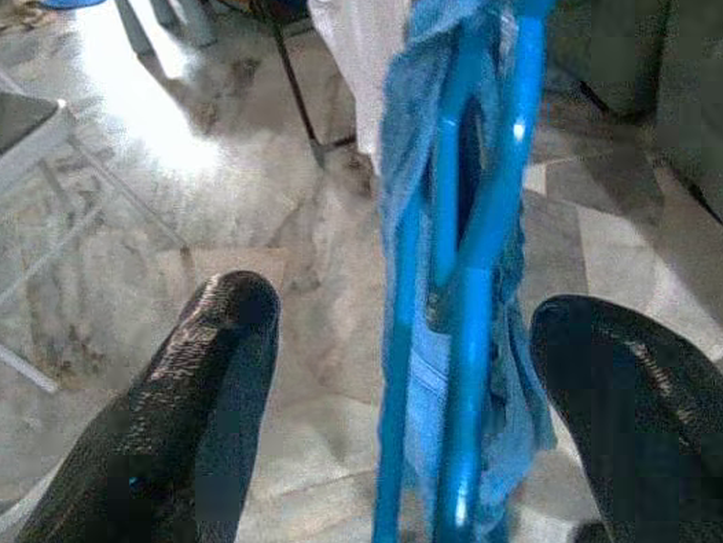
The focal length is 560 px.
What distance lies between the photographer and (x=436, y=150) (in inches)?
6.45

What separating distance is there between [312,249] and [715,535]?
1198 mm

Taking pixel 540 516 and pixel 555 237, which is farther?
pixel 555 237

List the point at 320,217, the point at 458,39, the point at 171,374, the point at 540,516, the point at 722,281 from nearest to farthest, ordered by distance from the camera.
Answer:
the point at 171,374 < the point at 458,39 < the point at 540,516 < the point at 722,281 < the point at 320,217

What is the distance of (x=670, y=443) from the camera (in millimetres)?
64

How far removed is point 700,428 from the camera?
0.06 m

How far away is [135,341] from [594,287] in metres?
0.92

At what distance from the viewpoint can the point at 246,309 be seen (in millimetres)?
86

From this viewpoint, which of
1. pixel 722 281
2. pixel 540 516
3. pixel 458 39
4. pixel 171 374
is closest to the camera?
pixel 171 374

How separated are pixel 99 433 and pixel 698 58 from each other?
3.610 feet

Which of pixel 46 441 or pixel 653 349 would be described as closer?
pixel 653 349

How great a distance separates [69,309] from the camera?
49.86 inches

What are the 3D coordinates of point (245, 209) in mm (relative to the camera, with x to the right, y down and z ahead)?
(-289, -153, 1384)

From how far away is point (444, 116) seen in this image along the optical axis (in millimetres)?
162

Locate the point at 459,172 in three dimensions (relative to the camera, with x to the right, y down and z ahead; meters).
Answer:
(0.027, -0.028, 0.155)

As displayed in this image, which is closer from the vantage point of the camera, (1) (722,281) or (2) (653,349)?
(2) (653,349)

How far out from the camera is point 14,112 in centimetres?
105.1

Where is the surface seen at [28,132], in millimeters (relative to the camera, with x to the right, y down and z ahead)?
(-588, -245, 989)

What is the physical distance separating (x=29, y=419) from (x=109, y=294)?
12.23 inches

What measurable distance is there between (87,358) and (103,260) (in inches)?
11.34

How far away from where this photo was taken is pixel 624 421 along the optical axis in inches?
2.85

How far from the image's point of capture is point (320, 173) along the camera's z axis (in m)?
1.42

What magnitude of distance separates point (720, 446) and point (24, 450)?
1.23 meters
